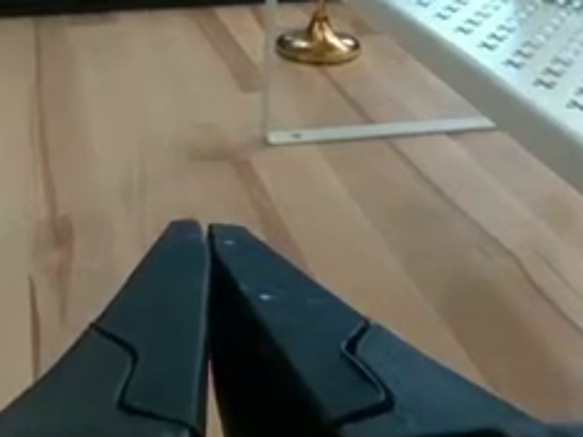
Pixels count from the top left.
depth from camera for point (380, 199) It's 18.1 in away.
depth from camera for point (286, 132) It's 20.4 in away.
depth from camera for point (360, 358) It's 2.9 in away.
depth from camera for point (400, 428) It's 2.4 in away.
